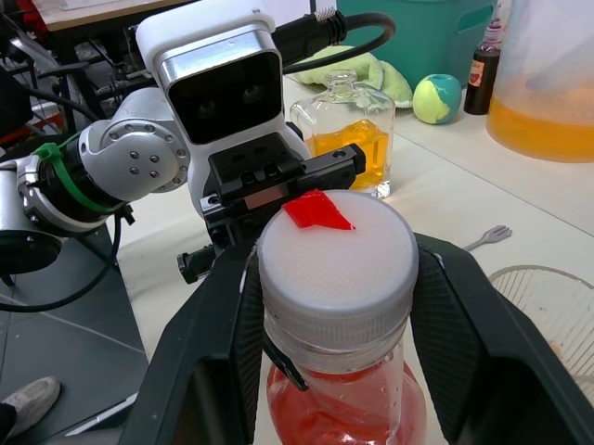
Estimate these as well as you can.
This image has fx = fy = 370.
depth gap pixel x=554, y=203 vs pixel x=116, y=194 - 0.138 m
depth to pixel x=367, y=386 - 0.100 m
relative depth pixel x=435, y=165 wrt pixel x=345, y=84 - 0.109 m
camera range to pixel x=51, y=163 - 0.229 m
depth to pixel x=114, y=201 - 0.245 m
3D distance between pixel x=116, y=194 and pixel x=51, y=163 - 0.044 m
direct distance pixel x=367, y=386–pixel x=554, y=203 - 0.372 m
